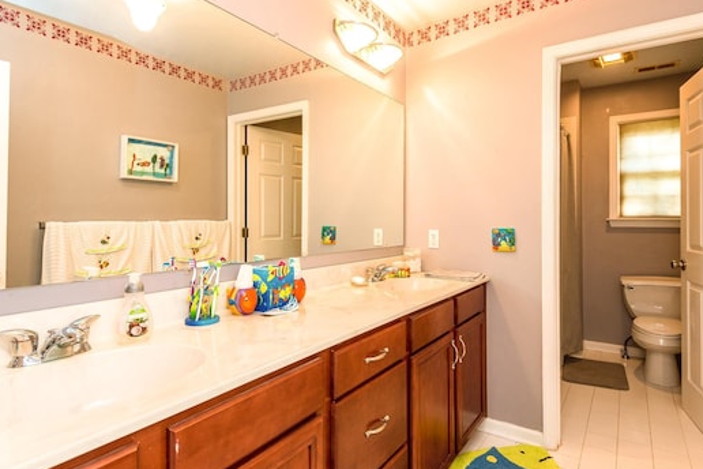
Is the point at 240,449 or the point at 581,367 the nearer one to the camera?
the point at 240,449

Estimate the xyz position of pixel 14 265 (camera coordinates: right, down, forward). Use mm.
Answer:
(-820, 73, 987)

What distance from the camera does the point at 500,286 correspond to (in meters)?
2.10

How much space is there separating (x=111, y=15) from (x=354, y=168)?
4.13ft

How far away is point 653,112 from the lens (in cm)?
308

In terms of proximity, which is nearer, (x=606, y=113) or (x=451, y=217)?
(x=451, y=217)

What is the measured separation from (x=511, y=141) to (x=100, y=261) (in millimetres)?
1919

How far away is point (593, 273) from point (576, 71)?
1771 mm

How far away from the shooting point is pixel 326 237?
1925mm

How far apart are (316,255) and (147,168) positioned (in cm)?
84

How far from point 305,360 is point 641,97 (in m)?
3.70

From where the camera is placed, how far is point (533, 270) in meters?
1.99

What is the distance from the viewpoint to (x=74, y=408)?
0.88 meters

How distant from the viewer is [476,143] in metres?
2.14

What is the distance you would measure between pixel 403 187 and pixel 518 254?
0.80 metres

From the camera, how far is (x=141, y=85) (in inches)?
47.7

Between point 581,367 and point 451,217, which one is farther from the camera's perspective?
point 581,367

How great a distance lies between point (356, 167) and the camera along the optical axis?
2.13m

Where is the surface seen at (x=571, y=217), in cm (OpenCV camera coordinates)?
(190, -15, 318)

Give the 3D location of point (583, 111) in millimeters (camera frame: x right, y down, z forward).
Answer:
(2172, -1151, 3394)

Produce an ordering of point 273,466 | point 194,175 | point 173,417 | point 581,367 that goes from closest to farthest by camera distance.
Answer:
point 173,417 → point 273,466 → point 194,175 → point 581,367

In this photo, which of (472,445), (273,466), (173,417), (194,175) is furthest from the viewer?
(472,445)

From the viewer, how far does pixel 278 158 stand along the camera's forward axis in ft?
5.53
